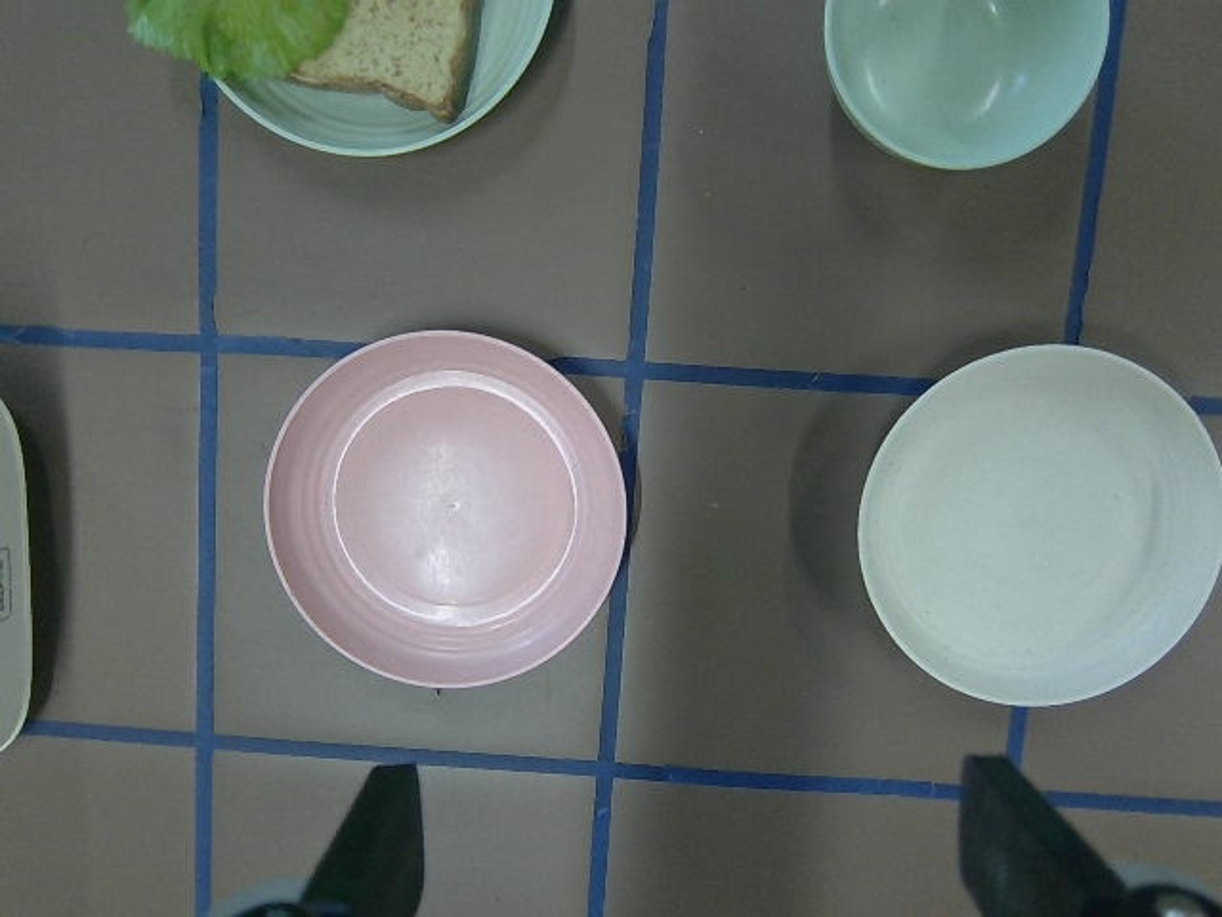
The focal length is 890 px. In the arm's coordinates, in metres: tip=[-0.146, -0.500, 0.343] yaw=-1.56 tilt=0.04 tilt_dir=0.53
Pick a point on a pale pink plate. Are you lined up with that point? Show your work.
Pale pink plate: at (453, 509)
Spot straight below the gripper: (653, 509)
Offset right in the picture ≈ -0.116 m
Offset up in the picture ≈ 0.004 m
Picture right, in the arm's axes = (cos(yaw), sin(yaw)) = (cos(-1.56), sin(-1.56)) = (0.011, -1.000)
Picture up, in the arm's axes = (-sin(yaw), cos(yaw)) = (1.000, 0.011)
Move = offset right × picture right + offset up × picture up = -0.116 × (0.011, -1.000) + 0.004 × (1.000, 0.011) = (0.003, 0.116) m
New position = tip + move = (-0.146, -0.500) + (0.003, 0.116) = (-0.143, -0.384) m
Distance to move = √(0.003² + 0.116²) = 0.116 m
Lined up (within 0.02 m)? 0.116 ≥ 0.02, so no
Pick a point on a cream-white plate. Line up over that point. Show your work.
Cream-white plate: at (1043, 526)
Spot straight below the gripper: (653, 509)
Offset right in the picture ≈ 0.222 m
Offset up in the picture ≈ -0.013 m
Picture right, in the arm's axes = (cos(yaw), sin(yaw)) = (cos(-1.56), sin(-1.56)) = (0.011, -1.000)
Picture up, in the arm's axes = (-sin(yaw), cos(yaw)) = (1.000, 0.011)
Move = offset right × picture right + offset up × picture up = 0.222 × (0.011, -1.000) + (-0.013) × (1.000, 0.011) = (-0.011, -0.222) m
New position = tip + move = (-0.146, -0.500) + (-0.011, -0.222) = (-0.157, -0.722) m
Distance to move = √((-0.011)² + (-0.222)²) = 0.222 m
Lined up to begin with (within 0.02 m)? 0.222 ≥ 0.02, so no
